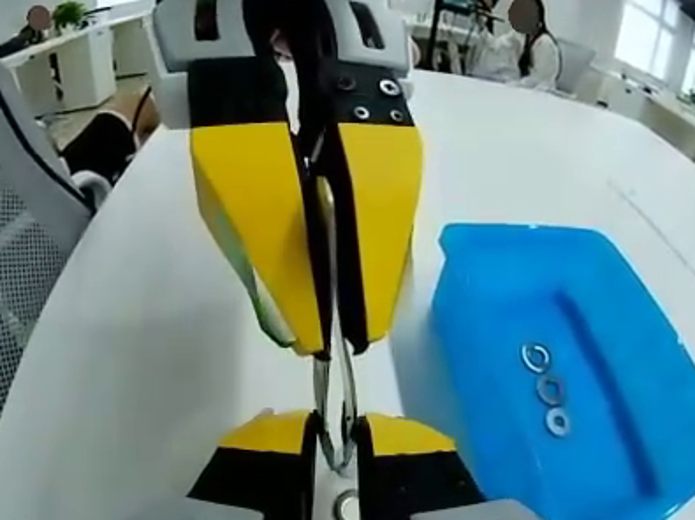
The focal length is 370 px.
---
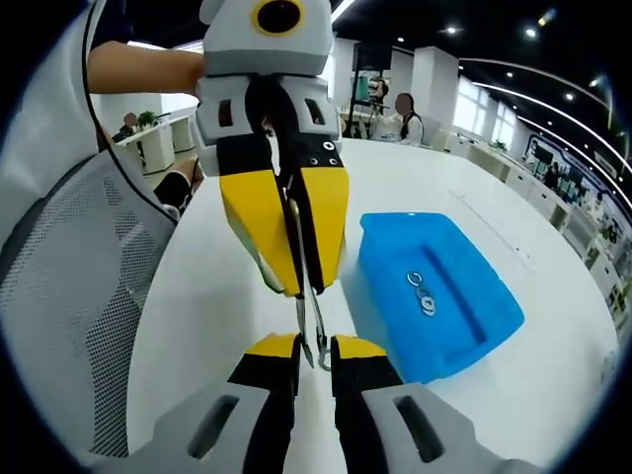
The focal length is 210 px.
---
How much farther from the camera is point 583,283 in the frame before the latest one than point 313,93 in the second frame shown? 10.7 centimeters.
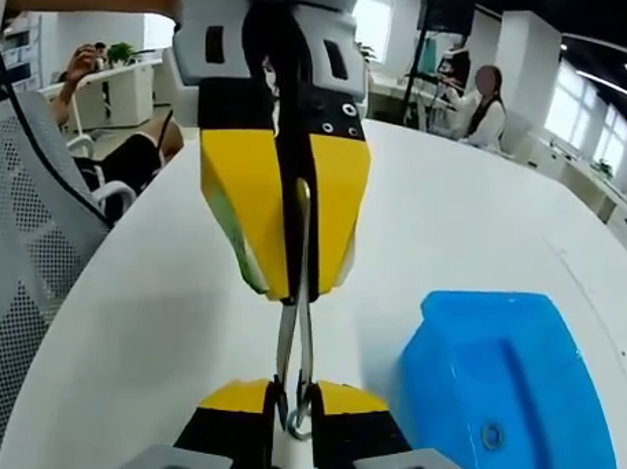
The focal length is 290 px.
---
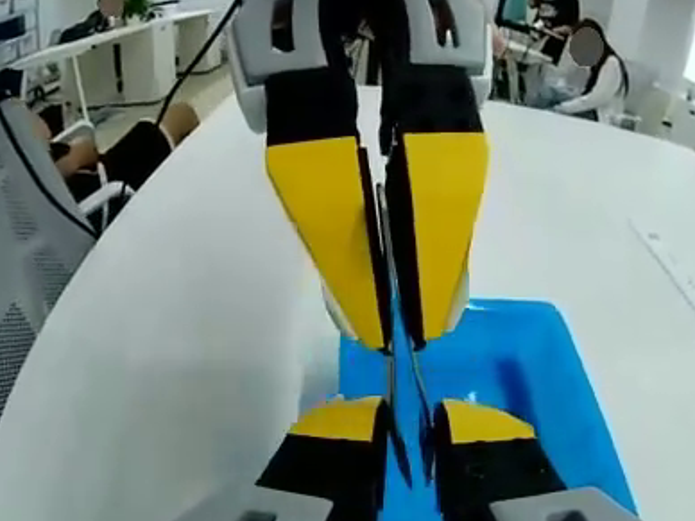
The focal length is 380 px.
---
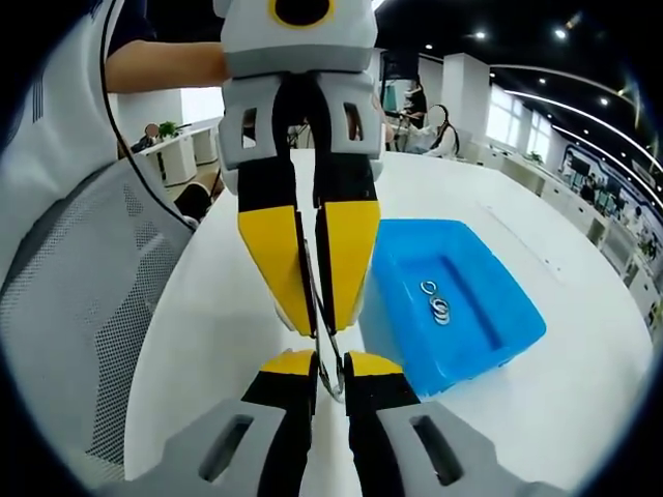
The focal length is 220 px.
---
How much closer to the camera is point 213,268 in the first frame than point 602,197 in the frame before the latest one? 19.6 centimeters.
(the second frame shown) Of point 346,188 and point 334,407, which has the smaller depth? Point 346,188.
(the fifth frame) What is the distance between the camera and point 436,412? 5.1 centimeters.
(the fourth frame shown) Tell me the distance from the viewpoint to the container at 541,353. 19.7 centimeters.
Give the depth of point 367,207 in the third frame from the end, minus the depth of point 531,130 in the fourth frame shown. -28.0 centimeters.
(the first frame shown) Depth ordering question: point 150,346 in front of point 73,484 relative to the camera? No.
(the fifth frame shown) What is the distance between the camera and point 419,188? 46.3 centimeters.
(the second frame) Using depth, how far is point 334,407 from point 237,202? 14.5 centimeters.
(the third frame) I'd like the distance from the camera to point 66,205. 18.5 centimeters.
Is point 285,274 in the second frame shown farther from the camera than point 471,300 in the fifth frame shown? No.
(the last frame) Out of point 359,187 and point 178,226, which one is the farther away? Point 178,226.
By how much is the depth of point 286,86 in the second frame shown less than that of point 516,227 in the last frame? 25.9 centimeters.
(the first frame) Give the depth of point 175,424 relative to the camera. 14.4 centimeters.
